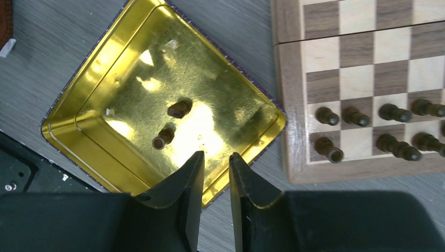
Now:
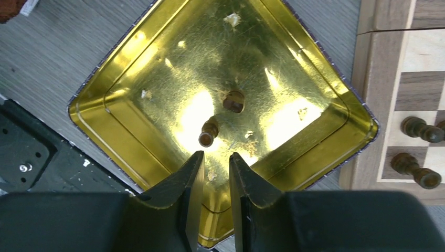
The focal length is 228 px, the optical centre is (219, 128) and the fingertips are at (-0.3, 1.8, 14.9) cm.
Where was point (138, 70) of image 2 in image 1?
[101, 92]
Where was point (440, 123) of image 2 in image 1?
[344, 110]
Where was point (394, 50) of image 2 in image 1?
[296, 56]
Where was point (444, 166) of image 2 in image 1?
[355, 146]
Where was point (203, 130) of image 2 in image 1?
[158, 136]
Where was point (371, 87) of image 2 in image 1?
[285, 87]
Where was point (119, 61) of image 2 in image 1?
[83, 85]
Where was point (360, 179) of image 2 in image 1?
[294, 163]
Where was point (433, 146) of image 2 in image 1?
[343, 129]
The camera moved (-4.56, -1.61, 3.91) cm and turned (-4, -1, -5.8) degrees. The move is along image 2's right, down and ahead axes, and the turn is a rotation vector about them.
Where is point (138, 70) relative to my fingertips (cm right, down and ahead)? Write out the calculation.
Same point in image 1: (101, 92)
Lens distortion: small
With the camera's turn undone = (101, 92) rotated by (4, 1, 5.8) degrees = (109, 64)
Parallax in x = 109 - 138 = -29 px
Pixels from centre = 109 - 219 = -110 px
Depth = (focal length · move right - pixels from centre · move ahead) / parallax = (228 · (-4.56) - (-110) · 3.91) / (-29) = (-1039.68 - (-430.1)) / (-29) = -609.58 / (-29) = 21.0 cm
Right of the camera ≈ -7.6 cm
Down from the camera ≈ -5.4 cm
From the fingertips = (right, down, depth) - fingertips = (-7.6, -5.4, 21.0) - (-0.3, 1.8, 14.9) = (-7.3, -7.2, 6.1) cm
Between the fingers? no
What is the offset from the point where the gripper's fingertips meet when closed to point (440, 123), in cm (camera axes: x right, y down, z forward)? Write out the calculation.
Same point in image 1: (344, 110)
Lens distortion: small
With the camera's turn undone = (344, 110) rotated by (4, 1, 5.8) degrees = (352, 107)
Parallax in x = 352 - 440 = -88 px
Pixels from centre = 352 - 219 = 133 px
Depth = (focal length · move right - pixels from centre · move ahead) / parallax = (228 · (-4.56) - 133 · 3.91) / (-88) = (-1039.68 - 520.03) / (-88) = -1559.71 / (-88) = 17.7 cm
Right of the camera ≈ 17.4 cm
Down from the camera ≈ -0.4 cm
From the fingertips = (right, down, depth) - fingertips = (17.4, -0.4, 17.7) - (-0.3, 1.8, 14.9) = (17.7, -2.2, 2.8) cm
Between the fingers? no
